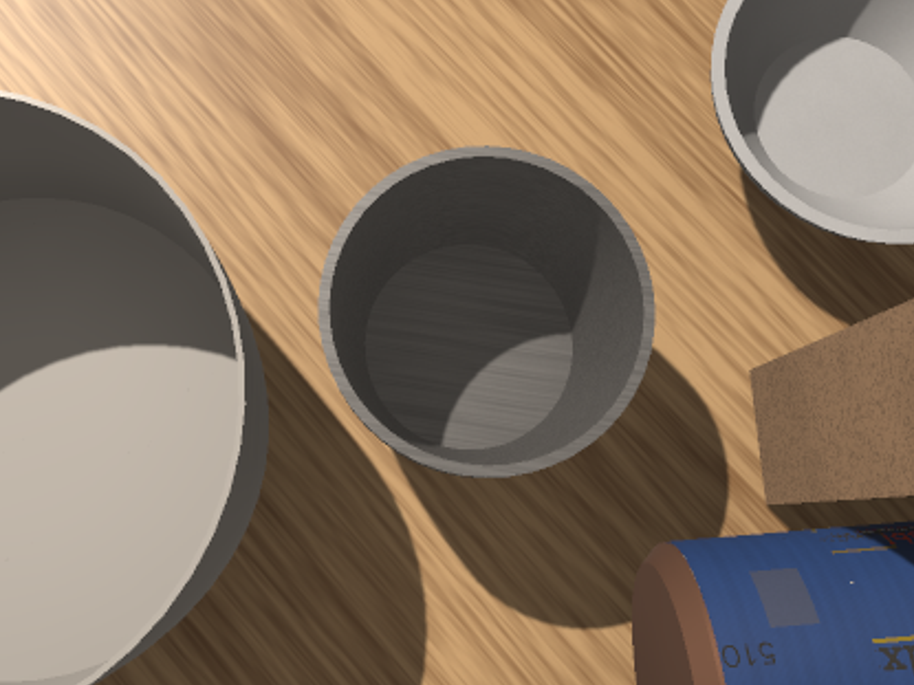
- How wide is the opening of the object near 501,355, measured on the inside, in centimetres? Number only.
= 6.7
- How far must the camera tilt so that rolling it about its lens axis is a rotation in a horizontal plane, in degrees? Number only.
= 10
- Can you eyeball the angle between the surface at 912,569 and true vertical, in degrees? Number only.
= 42
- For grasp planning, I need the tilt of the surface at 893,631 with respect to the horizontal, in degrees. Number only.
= 24
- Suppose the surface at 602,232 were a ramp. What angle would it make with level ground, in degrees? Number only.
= 87
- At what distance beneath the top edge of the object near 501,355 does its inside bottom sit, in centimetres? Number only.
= 5.3
